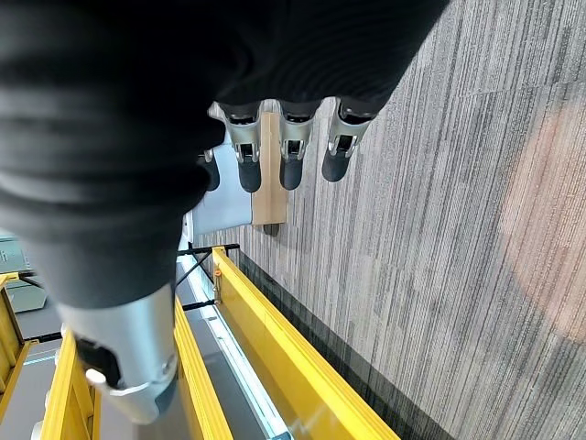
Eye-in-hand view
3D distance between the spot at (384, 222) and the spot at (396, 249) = 74 millimetres
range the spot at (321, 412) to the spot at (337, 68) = 811 millimetres
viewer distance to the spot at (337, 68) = 68 millimetres
